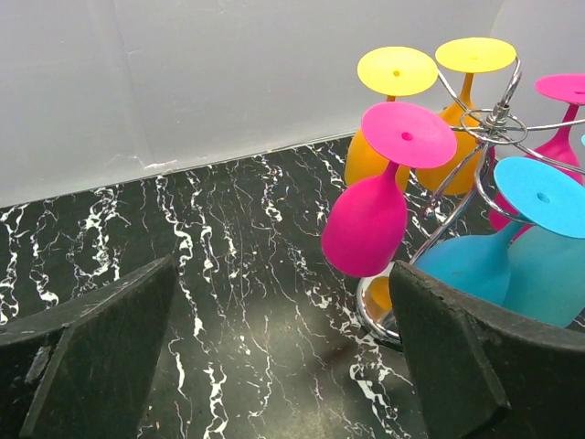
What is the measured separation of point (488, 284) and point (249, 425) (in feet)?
1.06

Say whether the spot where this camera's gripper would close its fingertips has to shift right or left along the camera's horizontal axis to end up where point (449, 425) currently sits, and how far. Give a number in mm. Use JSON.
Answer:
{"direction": "right", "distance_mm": 45}

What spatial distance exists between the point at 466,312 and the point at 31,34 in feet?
2.24

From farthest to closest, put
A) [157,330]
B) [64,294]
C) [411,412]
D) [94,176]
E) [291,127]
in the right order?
[291,127], [94,176], [64,294], [411,412], [157,330]

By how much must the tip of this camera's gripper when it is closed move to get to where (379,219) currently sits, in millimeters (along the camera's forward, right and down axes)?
(175, 87, -22)

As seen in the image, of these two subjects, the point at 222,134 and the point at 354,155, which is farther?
the point at 222,134

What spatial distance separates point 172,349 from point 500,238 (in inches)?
16.71

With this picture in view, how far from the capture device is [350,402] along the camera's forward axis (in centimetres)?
45.5

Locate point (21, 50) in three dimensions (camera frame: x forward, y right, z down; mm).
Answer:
(537, -401, -260)

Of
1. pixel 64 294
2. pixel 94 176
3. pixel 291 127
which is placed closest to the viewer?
pixel 64 294

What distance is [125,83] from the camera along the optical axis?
2.049 ft

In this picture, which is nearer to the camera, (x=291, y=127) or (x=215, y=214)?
(x=215, y=214)

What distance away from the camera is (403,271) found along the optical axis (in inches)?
5.18

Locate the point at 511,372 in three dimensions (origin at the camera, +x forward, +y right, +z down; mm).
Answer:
(68, 44, 29)

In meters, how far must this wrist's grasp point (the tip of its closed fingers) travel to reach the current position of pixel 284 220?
0.51

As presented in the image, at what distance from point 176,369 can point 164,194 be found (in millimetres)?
348

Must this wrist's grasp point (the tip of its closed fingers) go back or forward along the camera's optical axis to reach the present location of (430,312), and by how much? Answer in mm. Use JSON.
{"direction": "back", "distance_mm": 43}

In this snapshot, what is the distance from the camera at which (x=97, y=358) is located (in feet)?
0.29

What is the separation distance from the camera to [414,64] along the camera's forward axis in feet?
1.12

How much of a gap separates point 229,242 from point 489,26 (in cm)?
76.4

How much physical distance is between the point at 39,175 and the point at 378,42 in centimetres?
72.8

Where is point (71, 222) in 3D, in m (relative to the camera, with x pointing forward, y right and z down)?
(0.644, -0.389, 0.001)

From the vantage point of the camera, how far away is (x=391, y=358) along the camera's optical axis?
19.49 inches

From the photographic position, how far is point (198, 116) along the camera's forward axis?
71.7 centimetres

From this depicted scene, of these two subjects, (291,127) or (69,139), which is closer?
(69,139)

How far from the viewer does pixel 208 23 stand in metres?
0.61

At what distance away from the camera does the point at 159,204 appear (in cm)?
68.1
